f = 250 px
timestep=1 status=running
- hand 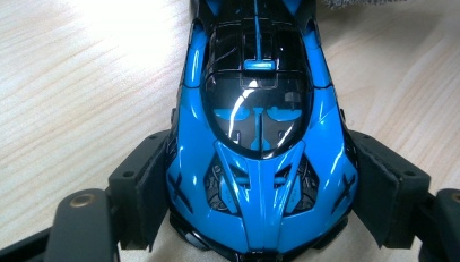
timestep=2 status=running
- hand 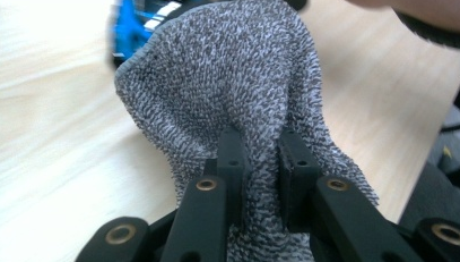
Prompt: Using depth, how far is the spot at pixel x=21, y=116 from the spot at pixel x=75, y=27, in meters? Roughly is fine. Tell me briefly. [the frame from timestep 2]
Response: They're about 0.08 meters apart.

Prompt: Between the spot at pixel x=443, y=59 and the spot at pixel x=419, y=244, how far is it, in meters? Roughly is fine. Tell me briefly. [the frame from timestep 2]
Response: Somewhere around 0.44 meters.

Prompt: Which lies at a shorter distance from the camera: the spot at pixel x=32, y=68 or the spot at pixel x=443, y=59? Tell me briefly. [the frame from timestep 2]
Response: Looks like the spot at pixel x=32, y=68.

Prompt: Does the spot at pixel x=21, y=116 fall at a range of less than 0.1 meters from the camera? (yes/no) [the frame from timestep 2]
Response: No

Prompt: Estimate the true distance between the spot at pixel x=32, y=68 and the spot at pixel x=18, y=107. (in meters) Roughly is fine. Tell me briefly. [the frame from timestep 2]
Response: That's roughly 0.03 meters.

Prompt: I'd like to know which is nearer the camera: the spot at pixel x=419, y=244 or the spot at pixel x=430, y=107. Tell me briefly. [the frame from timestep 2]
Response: The spot at pixel x=419, y=244 is closer to the camera.

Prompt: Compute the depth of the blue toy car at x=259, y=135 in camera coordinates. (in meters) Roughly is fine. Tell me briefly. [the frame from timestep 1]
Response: Its depth is about 0.08 meters.

